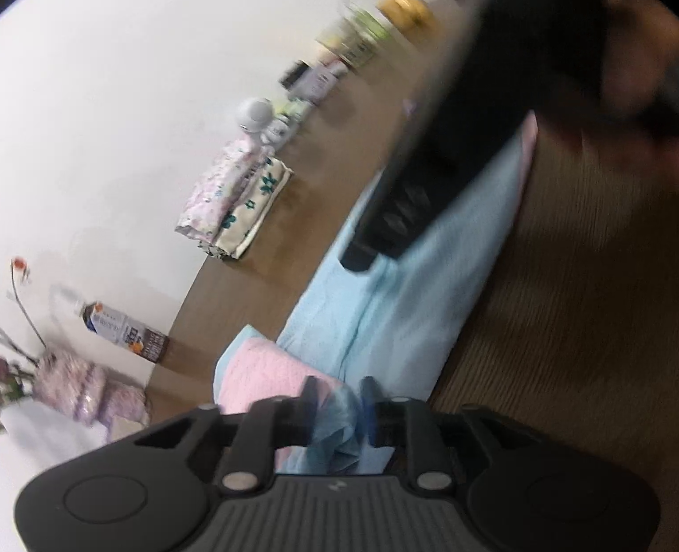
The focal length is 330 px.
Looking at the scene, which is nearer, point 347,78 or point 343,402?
point 343,402

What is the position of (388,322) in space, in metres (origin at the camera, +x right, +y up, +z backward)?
(0.028, -0.026, -0.186)

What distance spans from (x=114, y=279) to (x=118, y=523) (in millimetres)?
690

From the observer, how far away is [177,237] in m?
0.642

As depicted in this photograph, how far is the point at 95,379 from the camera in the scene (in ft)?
1.570

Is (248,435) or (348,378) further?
(348,378)

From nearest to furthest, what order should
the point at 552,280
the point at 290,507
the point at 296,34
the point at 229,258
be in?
1. the point at 290,507
2. the point at 552,280
3. the point at 229,258
4. the point at 296,34

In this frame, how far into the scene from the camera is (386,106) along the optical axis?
0.386m

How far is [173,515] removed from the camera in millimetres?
40

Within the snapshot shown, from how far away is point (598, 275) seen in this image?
116 millimetres

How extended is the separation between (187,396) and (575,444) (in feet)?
1.401

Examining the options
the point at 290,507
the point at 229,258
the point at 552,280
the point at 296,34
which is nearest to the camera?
the point at 290,507

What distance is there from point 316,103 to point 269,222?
40.8cm

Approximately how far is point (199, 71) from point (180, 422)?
2.595ft

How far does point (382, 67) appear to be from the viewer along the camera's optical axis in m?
0.504

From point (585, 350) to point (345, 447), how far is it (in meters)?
0.120

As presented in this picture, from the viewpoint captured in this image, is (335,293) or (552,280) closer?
(552,280)

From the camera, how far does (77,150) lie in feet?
1.602

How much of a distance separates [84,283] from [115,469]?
26.91 inches

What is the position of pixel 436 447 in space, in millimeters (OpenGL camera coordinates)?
(24, -41, -70)

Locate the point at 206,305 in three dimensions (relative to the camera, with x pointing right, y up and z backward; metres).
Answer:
(-0.214, -0.044, -0.499)

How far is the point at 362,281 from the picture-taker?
0.725ft

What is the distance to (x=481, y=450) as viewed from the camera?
0.065m
